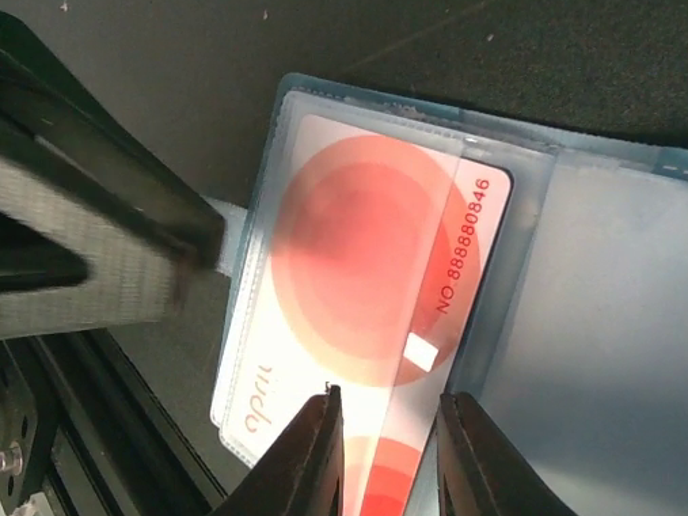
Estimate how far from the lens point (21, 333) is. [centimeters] It's about 10.4cm away.
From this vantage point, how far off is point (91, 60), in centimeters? The depth is 23.6cm.
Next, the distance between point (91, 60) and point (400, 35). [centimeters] Straight line: 17.2cm.
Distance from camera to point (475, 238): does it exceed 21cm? No
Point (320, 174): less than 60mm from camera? No
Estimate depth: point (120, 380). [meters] Estimated at 0.224m.
